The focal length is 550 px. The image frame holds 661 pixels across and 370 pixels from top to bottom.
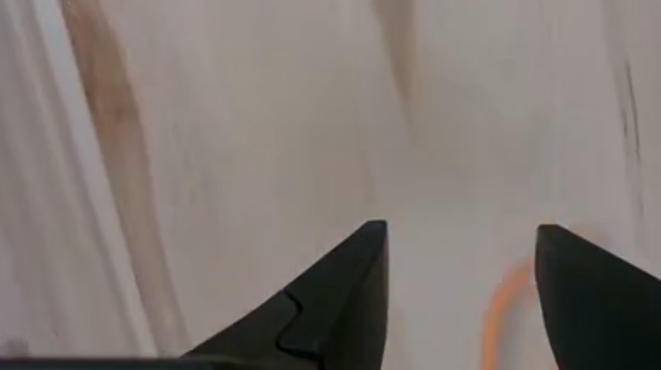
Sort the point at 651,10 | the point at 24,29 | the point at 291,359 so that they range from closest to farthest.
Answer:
the point at 291,359, the point at 651,10, the point at 24,29

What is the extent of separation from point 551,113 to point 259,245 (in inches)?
4.38

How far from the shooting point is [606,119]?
0.176 metres

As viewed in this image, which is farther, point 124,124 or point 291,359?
point 124,124

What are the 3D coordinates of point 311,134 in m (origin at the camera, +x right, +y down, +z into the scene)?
(-0.006, -0.017, 0.188)

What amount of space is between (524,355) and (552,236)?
0.116m

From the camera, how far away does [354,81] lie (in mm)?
184

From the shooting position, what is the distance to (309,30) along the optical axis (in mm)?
183

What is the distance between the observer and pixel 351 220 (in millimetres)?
191

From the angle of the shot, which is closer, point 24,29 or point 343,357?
point 343,357

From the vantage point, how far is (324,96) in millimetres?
186

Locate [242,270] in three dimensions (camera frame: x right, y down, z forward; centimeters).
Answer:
(-3.0, 3.0, 19.9)

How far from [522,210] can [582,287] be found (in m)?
0.111

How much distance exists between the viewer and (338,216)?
0.629 feet

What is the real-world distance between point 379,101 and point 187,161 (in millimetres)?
69

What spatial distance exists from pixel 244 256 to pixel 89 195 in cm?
5.7

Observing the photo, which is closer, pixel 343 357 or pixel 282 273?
pixel 343 357

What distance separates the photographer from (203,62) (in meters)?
0.188

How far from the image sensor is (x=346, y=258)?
0.089 meters

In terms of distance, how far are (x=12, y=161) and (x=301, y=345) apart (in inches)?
6.87

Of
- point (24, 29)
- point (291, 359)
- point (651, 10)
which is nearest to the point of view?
point (291, 359)

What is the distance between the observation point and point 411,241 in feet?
0.624

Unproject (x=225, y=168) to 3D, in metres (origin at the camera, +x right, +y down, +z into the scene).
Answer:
(-0.035, -0.006, 0.193)
